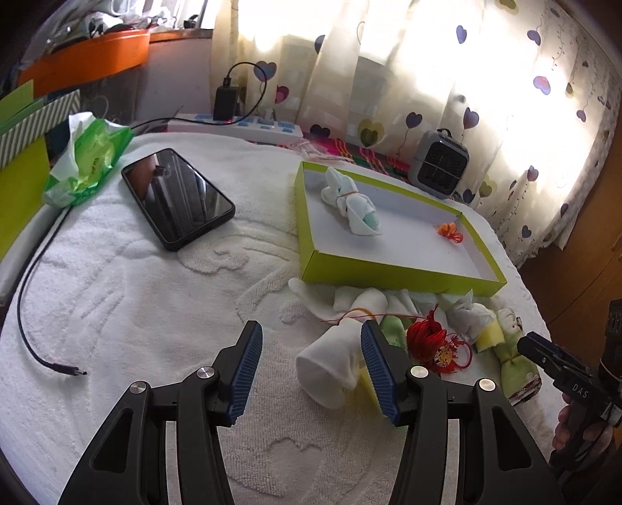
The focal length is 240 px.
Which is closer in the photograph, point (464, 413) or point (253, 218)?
point (464, 413)

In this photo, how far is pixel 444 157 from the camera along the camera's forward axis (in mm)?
389

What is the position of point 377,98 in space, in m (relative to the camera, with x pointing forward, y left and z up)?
(0.422, -0.149, 0.368)

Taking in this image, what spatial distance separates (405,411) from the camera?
0.062 meters

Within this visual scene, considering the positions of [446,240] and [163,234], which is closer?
[163,234]

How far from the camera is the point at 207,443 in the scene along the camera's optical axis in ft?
0.150

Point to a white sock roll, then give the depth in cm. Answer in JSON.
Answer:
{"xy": [331, 365], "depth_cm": 12.3}

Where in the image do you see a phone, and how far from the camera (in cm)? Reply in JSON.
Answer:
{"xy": [177, 198], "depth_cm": 20.0}

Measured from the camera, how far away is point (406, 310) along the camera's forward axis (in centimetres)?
17.8

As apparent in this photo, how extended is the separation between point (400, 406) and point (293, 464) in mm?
90

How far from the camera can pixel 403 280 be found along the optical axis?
7.88 inches

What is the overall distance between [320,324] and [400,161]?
1.741 feet

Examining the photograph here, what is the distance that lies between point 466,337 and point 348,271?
14.8 centimetres

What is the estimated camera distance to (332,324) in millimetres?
178

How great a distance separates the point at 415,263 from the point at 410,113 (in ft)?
1.309

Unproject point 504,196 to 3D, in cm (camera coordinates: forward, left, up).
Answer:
(58.5, -65.5, 22.7)

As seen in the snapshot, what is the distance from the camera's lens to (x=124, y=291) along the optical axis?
13.9cm

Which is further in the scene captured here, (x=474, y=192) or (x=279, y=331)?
(x=474, y=192)

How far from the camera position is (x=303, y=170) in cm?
26.8
